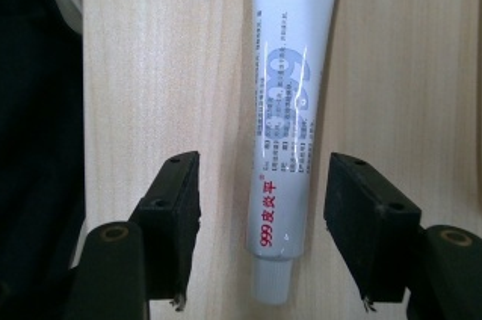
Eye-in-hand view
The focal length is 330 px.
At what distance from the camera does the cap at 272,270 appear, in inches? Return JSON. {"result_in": 4.6}
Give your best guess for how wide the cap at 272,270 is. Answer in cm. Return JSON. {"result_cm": 1.2}
